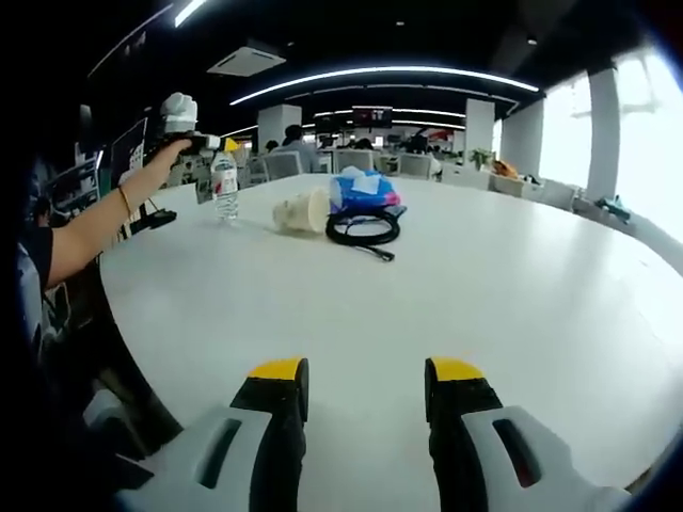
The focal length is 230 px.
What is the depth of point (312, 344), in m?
0.170
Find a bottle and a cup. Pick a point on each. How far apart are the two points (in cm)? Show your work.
Bottle: at (224, 168), depth ≈ 37.8 cm
Cup: at (304, 212), depth ≈ 34.4 cm
Offset across the image ≈ 22.6 cm
Depth offset = 37.8 − 34.4 = 3.4 cm
Straight-line distance = √(offset across the image² + depth offset²) = √(22.6² + 3.4²) = 22.9 cm
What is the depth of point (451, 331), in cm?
18.1
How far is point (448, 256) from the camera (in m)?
0.310
